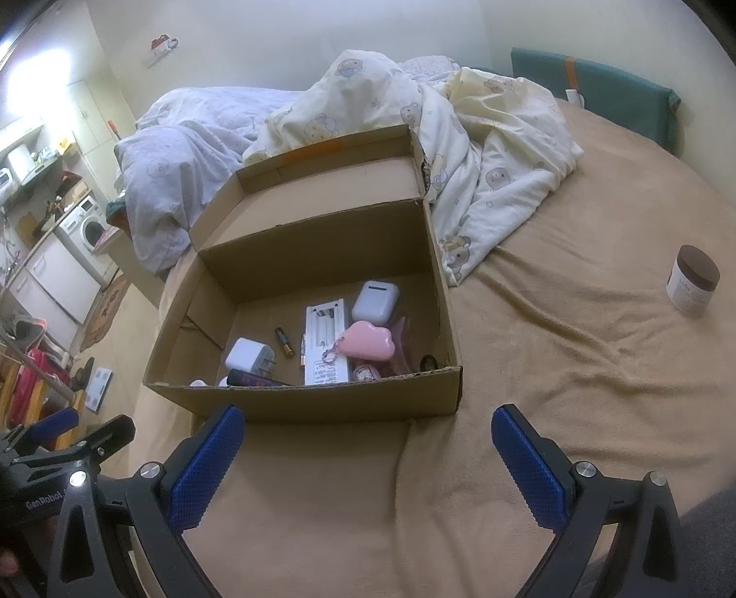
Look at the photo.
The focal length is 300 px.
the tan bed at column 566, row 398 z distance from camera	20.9 centimeters
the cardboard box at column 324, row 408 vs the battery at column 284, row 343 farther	the battery
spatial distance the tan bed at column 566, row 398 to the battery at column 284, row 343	30.0 centimeters
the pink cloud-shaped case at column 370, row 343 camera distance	27.4 centimeters
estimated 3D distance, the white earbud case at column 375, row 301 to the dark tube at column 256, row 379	15.1 centimeters
